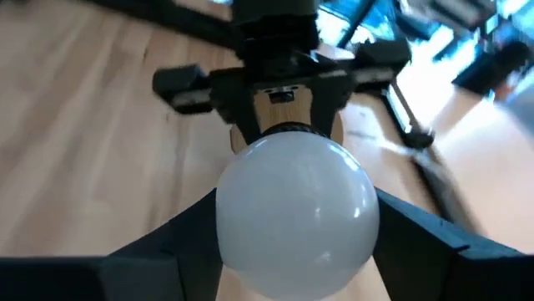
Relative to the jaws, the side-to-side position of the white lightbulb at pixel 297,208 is 0.1 inches to the left.
